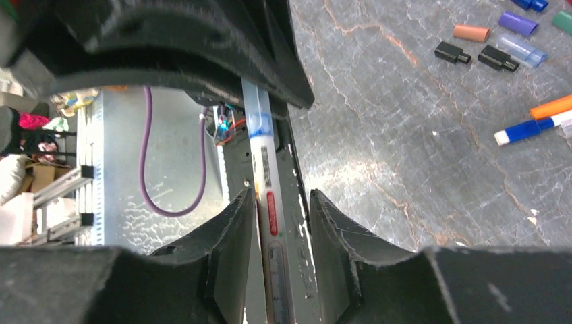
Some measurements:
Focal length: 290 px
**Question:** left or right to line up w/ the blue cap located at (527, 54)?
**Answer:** Right.

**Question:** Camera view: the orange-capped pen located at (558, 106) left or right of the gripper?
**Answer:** Right.

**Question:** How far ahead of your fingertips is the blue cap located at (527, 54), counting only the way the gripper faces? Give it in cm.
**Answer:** 15.9 cm.

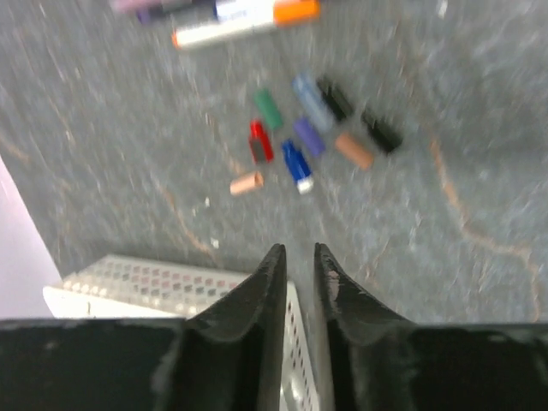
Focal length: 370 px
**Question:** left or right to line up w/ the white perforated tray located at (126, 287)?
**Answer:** Left.

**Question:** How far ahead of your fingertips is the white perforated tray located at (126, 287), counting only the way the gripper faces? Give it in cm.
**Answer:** 10.0 cm.

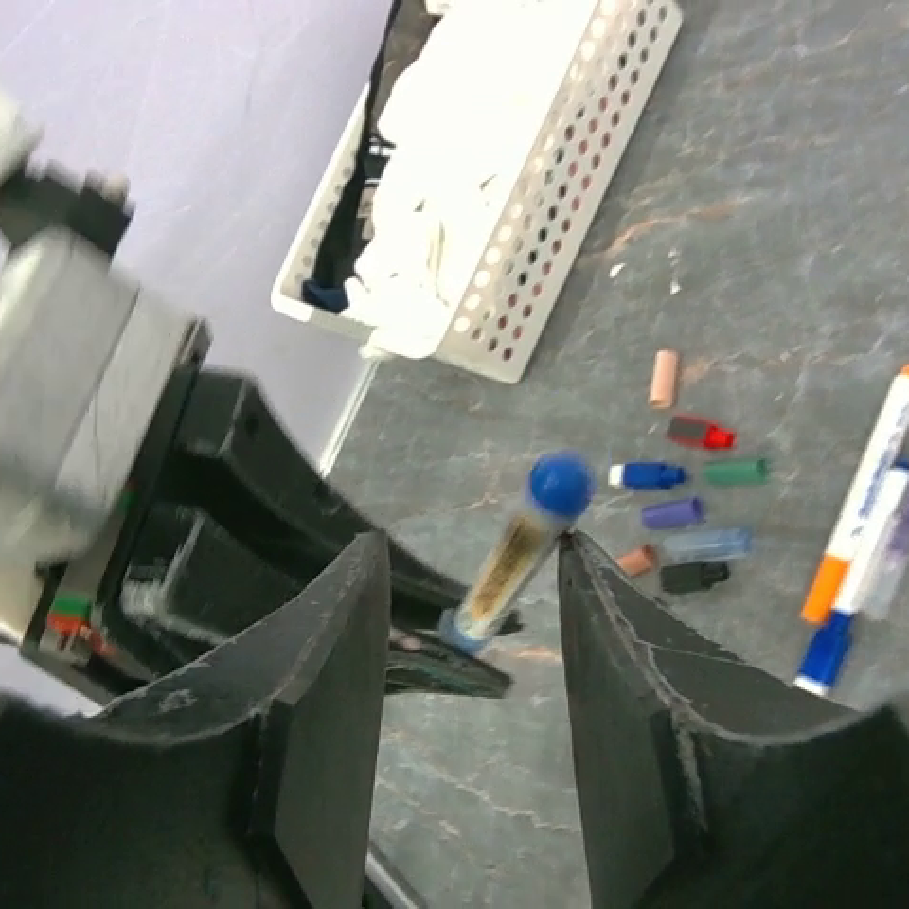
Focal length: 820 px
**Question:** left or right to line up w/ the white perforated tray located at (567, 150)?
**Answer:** Right.

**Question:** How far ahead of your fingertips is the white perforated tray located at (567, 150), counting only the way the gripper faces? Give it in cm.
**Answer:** 37.1 cm.

